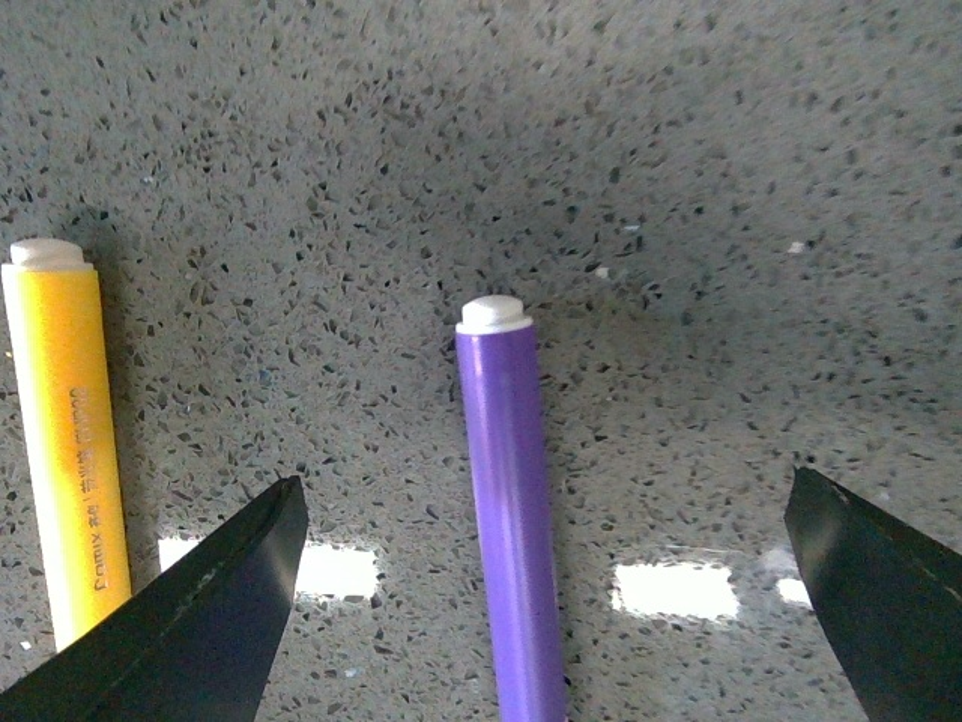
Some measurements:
Suppose the frame were flipped horizontally; would the purple pen @ (496, 331) then be rightward of the yellow pen @ (51, 289)?
[A] no
[B] yes
Answer: A
From the camera's view, to catch the yellow pen @ (51, 289) before it topples sideways into the purple pen @ (496, 331), put the support on its left or right side?
[A] left
[B] right
Answer: B
